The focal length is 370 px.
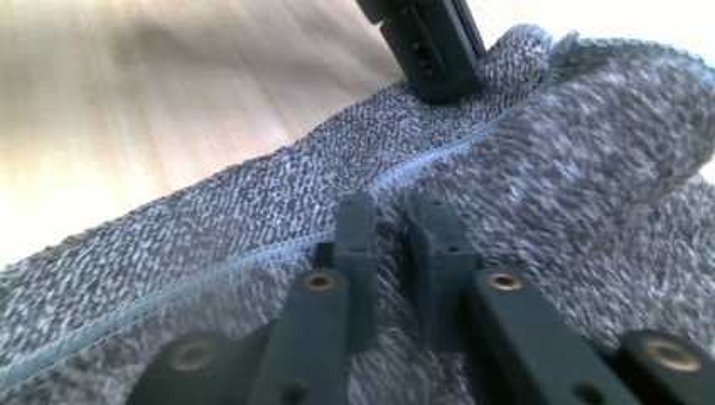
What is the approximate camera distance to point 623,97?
3.66 inches

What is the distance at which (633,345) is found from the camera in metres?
0.053

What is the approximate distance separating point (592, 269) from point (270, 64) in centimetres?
14.0

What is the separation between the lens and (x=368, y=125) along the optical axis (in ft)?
0.416

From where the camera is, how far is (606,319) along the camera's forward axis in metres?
0.090

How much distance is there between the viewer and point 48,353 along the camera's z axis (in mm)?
80

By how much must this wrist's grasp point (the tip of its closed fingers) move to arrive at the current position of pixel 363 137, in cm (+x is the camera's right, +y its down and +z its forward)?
(-0.7, -2.8, 1.1)

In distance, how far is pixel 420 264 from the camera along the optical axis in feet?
0.268

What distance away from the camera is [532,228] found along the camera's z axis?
9.0 centimetres

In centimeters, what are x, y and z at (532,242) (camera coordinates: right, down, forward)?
(4.3, 1.0, 8.9)

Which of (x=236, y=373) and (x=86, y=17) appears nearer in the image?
(x=236, y=373)

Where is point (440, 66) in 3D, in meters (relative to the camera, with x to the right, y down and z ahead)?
(0.030, -0.048, 0.128)

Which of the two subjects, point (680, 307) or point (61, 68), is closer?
point (680, 307)

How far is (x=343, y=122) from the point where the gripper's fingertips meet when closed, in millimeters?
41

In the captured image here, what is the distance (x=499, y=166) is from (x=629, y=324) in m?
0.050

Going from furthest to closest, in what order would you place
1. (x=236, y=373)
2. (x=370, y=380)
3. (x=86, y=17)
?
(x=86, y=17), (x=370, y=380), (x=236, y=373)

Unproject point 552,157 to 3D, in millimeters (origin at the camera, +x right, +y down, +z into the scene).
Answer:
(50, -11, 94)

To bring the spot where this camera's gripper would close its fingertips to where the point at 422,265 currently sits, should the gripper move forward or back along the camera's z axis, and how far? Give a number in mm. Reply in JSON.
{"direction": "back", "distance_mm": 33}

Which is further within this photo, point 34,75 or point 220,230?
point 34,75

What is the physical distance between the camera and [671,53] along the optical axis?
95 mm

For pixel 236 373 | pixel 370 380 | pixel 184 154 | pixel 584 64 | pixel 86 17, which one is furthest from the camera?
pixel 86 17

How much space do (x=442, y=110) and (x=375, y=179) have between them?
40mm

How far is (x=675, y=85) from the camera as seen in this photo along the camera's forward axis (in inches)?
3.56

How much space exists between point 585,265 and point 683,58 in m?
0.059

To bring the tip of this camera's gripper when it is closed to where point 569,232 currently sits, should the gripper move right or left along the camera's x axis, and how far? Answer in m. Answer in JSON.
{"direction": "right", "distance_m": 0.043}

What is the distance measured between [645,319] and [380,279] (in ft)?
0.219
